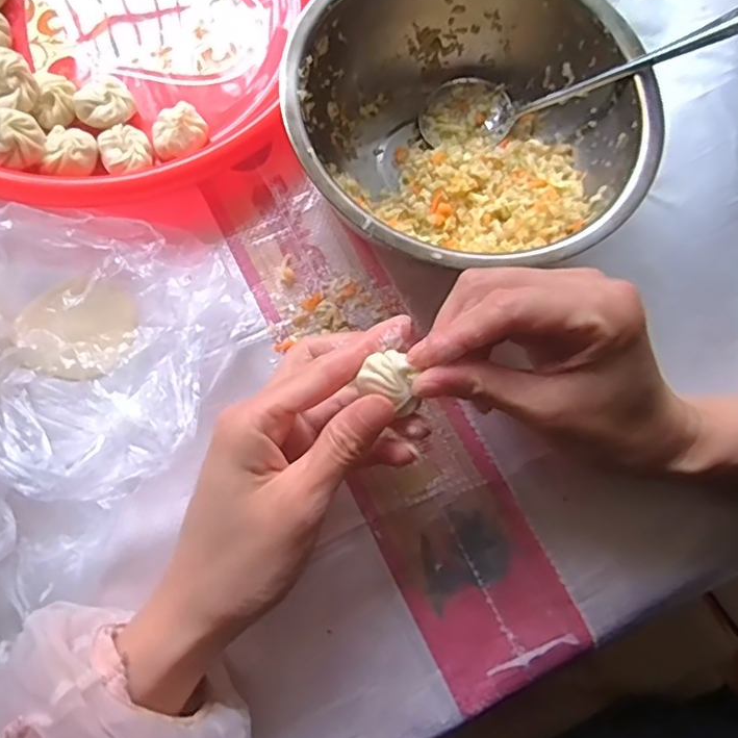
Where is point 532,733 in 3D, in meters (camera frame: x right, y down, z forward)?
(0.098, 0.224, 0.416)

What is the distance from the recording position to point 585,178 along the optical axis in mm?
343

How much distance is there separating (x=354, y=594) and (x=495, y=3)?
1.092 feet

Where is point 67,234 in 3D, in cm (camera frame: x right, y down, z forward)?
(-15.3, -6.8, 28.2)

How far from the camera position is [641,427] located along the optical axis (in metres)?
0.268

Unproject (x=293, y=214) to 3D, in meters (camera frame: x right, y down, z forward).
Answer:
(-0.046, -0.092, 0.345)

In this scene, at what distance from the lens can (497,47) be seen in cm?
36.1

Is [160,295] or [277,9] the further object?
[277,9]

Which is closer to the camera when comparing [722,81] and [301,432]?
[301,432]

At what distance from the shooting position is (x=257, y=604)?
0.237 metres

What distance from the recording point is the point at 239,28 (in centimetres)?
36.5

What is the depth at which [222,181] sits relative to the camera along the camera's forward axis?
345 millimetres

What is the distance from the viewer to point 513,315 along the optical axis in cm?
24.4

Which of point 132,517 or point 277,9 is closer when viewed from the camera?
point 132,517

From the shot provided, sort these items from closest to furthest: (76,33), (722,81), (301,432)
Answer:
(301,432), (76,33), (722,81)

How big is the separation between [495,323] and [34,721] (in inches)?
8.52

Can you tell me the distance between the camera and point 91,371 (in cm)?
29.0

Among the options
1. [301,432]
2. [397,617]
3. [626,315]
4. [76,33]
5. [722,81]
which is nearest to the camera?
[626,315]

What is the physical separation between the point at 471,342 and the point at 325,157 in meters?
0.161

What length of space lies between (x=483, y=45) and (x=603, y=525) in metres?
0.283

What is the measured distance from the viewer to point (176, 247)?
12.66 inches

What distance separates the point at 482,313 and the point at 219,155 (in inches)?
7.82
